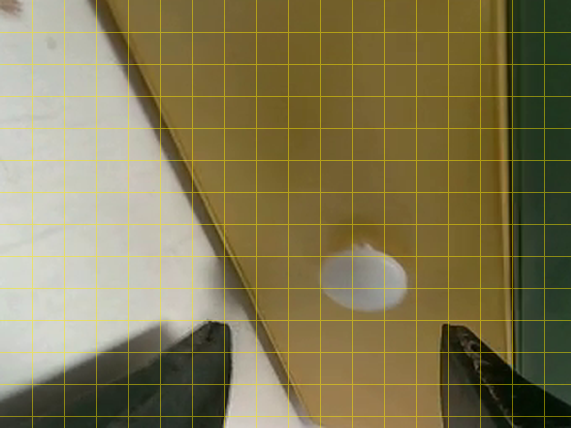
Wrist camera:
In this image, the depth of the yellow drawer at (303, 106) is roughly 13.6 centimeters.
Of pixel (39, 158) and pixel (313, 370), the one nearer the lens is pixel (39, 158).
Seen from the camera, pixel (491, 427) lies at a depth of 8.3 centimeters.
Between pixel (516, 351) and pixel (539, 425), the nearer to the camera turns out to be pixel (539, 425).
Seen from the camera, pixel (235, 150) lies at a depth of 14.9 centimeters.
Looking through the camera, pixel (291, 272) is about 17.3 centimeters away.
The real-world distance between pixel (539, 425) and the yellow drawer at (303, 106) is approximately 7.9 centimeters.
